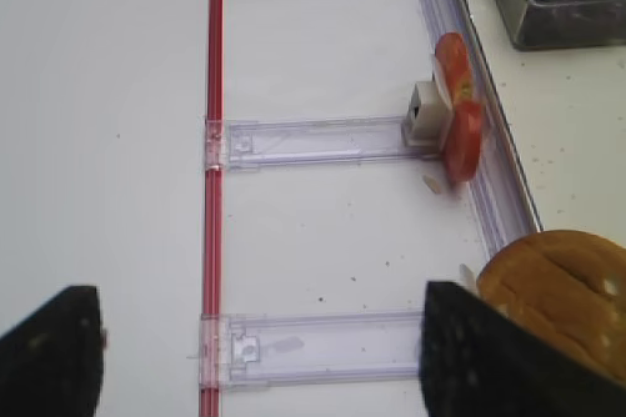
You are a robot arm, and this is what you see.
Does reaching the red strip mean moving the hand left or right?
left
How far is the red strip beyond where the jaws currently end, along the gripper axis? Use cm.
22.1
